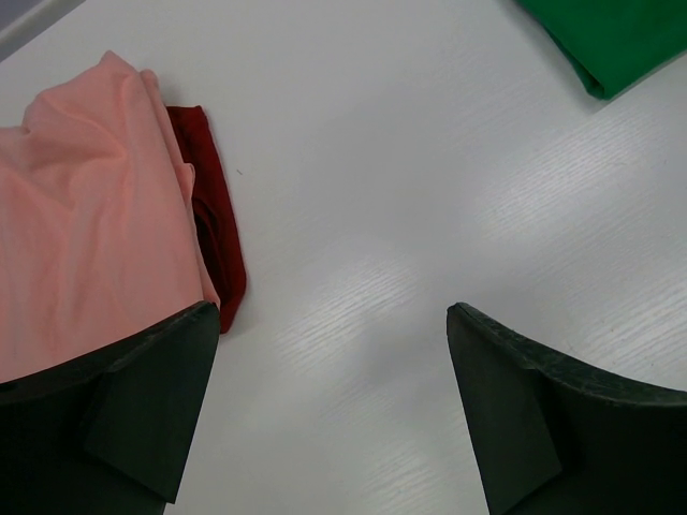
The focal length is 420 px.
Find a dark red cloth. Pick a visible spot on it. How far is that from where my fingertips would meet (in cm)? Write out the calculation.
Where the fingertips would meet: at (329, 309), depth ≈ 14.9 cm
Dark red cloth: at (216, 224), depth ≈ 34.8 cm
Forward = object depth - fingertip depth = 34.8 - 14.9 = 19.9 cm
Right of the fingertips ≈ -10.2 cm
Down from the fingertips ≈ -4.8 cm
Total distance = √(forward² + right² + down²) = √(19.9² + (-10.2)² + (-4.8)²) = 22.9 cm
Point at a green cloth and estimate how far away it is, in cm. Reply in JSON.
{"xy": [614, 40], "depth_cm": 31.1}
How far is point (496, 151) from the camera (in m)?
0.33
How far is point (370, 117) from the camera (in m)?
0.35
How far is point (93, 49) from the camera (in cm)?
40.3
